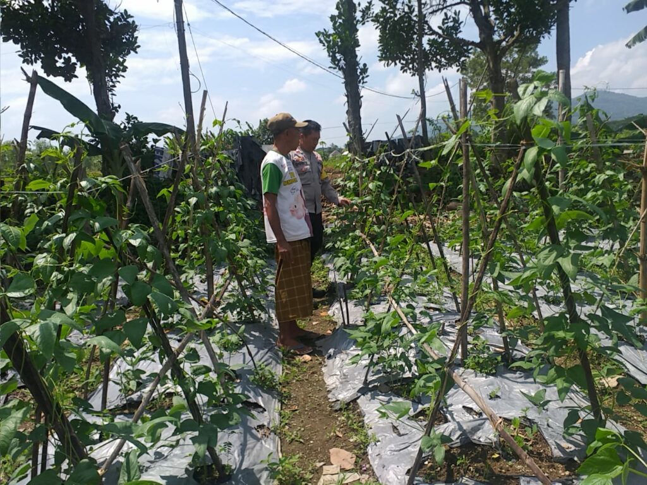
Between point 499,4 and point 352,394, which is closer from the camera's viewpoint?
point 352,394

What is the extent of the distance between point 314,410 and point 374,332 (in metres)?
0.87

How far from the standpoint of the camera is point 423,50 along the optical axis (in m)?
12.0

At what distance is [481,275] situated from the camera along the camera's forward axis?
178cm

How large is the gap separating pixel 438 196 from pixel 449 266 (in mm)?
959

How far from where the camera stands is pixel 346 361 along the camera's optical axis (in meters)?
3.39

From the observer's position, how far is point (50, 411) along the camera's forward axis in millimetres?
1469

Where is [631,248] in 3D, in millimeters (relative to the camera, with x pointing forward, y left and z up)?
(3965, -2527, -49)

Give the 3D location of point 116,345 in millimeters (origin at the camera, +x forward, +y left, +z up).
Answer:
(1324, 567, -283)

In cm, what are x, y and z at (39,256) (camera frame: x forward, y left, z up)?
(170, 100, -5)

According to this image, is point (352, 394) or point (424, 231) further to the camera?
point (424, 231)

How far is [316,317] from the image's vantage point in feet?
15.2

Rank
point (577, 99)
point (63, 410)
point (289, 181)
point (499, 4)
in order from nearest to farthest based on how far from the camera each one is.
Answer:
1. point (63, 410)
2. point (577, 99)
3. point (289, 181)
4. point (499, 4)

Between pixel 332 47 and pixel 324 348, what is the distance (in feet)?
29.5

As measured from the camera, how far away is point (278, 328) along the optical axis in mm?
4156

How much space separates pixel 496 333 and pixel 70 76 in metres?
8.89

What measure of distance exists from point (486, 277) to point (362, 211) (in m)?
1.24

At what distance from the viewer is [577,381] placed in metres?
1.62

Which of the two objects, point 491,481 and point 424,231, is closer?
point 491,481

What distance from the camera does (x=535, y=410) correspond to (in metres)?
2.41

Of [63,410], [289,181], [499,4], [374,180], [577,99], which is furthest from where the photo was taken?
[499,4]

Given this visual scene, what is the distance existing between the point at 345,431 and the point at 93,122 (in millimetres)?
2048

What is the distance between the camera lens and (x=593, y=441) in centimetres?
161
